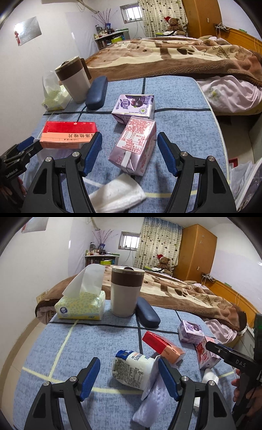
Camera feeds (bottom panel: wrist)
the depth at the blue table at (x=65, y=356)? It's about 160mm away.
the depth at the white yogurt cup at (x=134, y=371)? It's about 113mm away.
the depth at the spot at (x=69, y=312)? It's about 220mm away.
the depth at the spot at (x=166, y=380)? It's about 84mm away.
